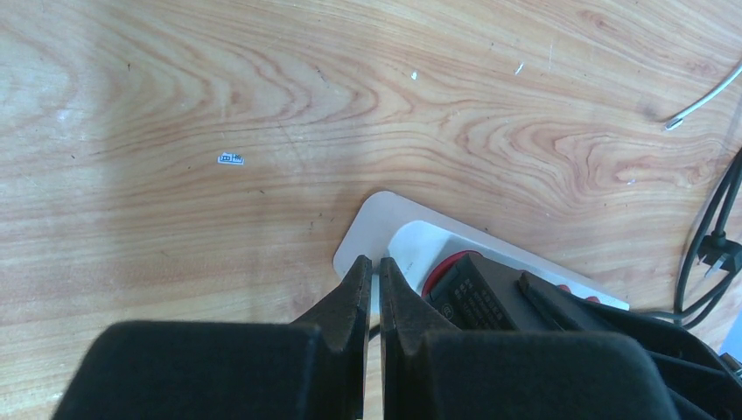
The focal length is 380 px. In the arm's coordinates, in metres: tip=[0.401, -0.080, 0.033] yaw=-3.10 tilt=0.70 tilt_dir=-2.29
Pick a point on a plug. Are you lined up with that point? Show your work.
Plug: pixel (719, 251)
Going straight down, the gripper lands at: (352, 239)
Error right in the image ≈ 0.418 m
Error up in the image ≈ -0.102 m
Image right, in the arm's axes = (cos(yaw), sin(yaw)) = (cos(-3.10), sin(-3.10)) = (-0.999, -0.042)
Image up, in the arm's axes = (-sin(yaw), cos(yaw)) = (0.042, -0.999)
Move = error right × image right + error up × image up = 0.418 × (-0.999, -0.042) + (-0.102) × (0.042, -0.999) = (-0.422, 0.084) m
Target = tip + move = (0.401, -0.080) + (-0.422, 0.084) = (-0.021, 0.004) m
Distance to move = √((-0.422)² + 0.084²) = 0.430 m
Lined up (within 0.02 m)? 0.430 ≥ 0.02, so no
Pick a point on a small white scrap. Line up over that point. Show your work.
Small white scrap: pixel (230, 157)
Going straight down, the gripper lands at: (352, 239)
Error right in the image ≈ -0.045 m
Error up in the image ≈ 0.040 m
Image right, in the arm's axes = (cos(yaw), sin(yaw)) = (cos(-3.10), sin(-3.10)) = (-0.999, -0.042)
Image up, in the arm's axes = (-sin(yaw), cos(yaw)) = (0.042, -0.999)
Move = error right × image right + error up × image up = -0.045 × (-0.999, -0.042) + 0.040 × (0.042, -0.999) = (0.047, -0.038) m
Target = tip + move = (0.401, -0.080) + (0.047, -0.038) = (0.448, -0.118) m
Distance to move = √(0.047² + (-0.038)²) = 0.060 m
Lined up before the move (within 0.02 m)? 0.060 ≥ 0.02, so no
